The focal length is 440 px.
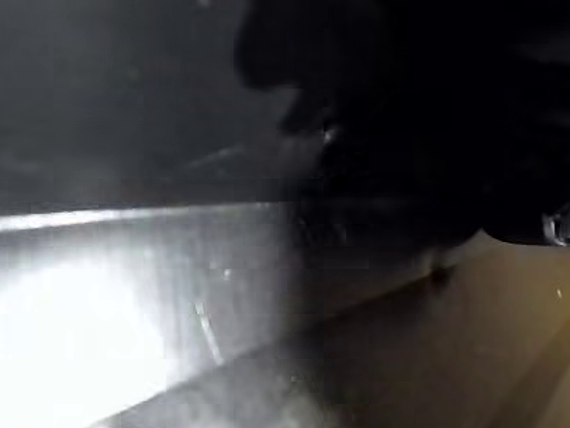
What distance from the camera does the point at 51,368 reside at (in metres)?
0.05

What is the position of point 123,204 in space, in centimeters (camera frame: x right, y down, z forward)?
(-2.3, -0.1, 6.8)

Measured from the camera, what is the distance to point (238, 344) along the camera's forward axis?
70 millimetres

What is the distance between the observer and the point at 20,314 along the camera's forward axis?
0.177 ft

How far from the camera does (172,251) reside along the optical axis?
7.0 centimetres

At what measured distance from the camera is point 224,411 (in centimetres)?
6.4

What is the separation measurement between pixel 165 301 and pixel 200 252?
0.01 metres

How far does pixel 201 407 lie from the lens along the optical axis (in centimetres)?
6.2

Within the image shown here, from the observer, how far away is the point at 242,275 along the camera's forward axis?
0.247 ft

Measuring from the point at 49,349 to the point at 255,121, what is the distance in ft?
0.14

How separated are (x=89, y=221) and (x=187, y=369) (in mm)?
25

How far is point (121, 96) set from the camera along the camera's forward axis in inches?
2.38

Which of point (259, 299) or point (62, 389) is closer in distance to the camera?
point (62, 389)

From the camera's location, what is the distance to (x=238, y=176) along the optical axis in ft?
0.25

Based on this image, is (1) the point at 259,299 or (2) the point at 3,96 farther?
(1) the point at 259,299

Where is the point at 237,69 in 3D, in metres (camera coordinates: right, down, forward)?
(-0.006, -0.020, 0.067)

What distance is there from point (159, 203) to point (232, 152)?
0.046 ft

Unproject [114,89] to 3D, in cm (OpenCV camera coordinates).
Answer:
(-2.1, -1.5, 6.0)

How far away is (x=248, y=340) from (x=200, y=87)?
39 mm
